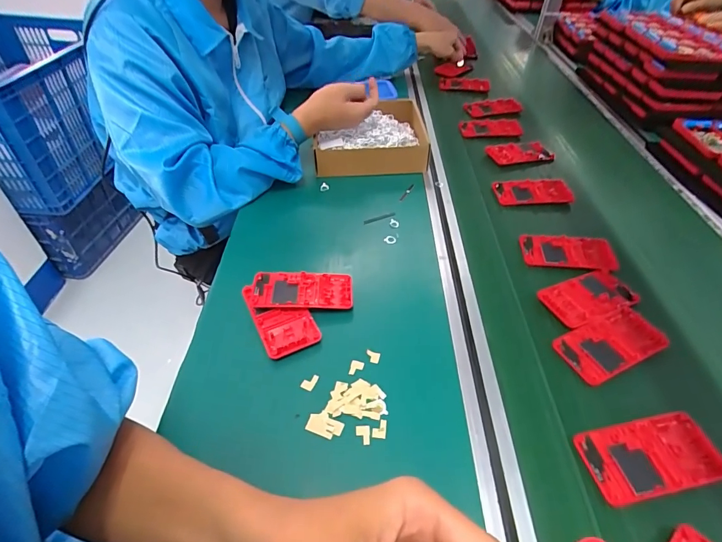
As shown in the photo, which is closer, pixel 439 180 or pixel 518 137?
pixel 439 180

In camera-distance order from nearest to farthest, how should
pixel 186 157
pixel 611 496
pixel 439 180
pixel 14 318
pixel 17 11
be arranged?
pixel 14 318 < pixel 611 496 < pixel 186 157 < pixel 439 180 < pixel 17 11

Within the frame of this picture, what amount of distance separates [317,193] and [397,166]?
149 mm

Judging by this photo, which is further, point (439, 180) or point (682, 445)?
point (439, 180)

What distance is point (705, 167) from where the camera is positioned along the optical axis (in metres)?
0.699

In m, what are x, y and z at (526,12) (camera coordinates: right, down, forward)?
(0.708, -1.105, 1.723)

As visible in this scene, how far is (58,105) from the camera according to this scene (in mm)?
1214

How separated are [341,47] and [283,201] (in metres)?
0.522

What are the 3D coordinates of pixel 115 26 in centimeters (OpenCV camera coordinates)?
(-34.9, -34.8, 57.3)

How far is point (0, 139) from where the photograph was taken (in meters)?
1.115

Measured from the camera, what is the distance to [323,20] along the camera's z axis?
128.2 centimetres

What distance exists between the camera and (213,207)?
633 mm

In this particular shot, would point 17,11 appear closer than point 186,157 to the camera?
No

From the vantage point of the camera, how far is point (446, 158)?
0.762 meters

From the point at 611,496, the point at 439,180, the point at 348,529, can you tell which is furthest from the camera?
the point at 439,180

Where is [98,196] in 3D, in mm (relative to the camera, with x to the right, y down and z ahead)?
(-973, -275, 1492)

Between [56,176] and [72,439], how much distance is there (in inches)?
52.66

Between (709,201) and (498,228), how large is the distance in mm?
380

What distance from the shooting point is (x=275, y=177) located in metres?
0.655

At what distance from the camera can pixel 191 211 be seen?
0.637 meters

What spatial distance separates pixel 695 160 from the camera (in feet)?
2.353

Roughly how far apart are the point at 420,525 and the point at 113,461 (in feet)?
0.753

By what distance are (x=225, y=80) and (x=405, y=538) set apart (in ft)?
2.488
